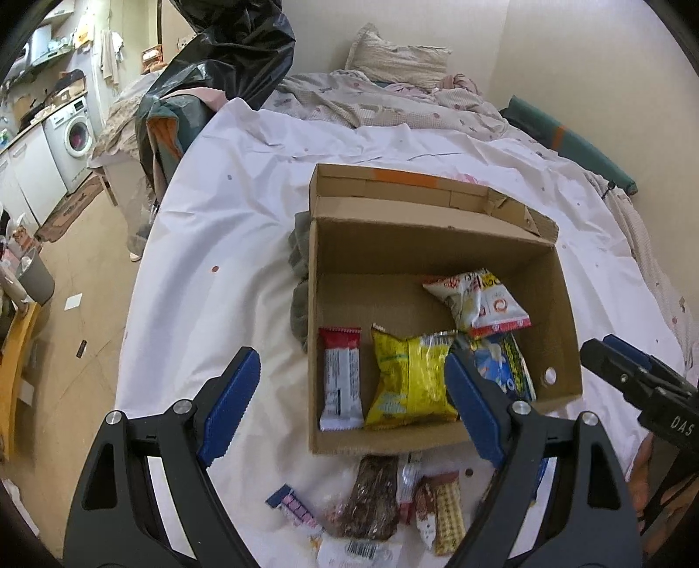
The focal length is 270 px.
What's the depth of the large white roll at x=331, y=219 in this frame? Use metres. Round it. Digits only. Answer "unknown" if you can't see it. unknown
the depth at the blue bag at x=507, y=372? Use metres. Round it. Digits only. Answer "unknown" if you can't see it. 0.24
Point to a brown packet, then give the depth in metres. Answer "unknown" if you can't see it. x=371, y=498, 0.18 m
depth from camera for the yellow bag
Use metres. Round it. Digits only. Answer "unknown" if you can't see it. 0.23
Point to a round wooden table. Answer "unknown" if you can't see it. unknown
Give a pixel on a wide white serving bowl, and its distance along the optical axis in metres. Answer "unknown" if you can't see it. unknown
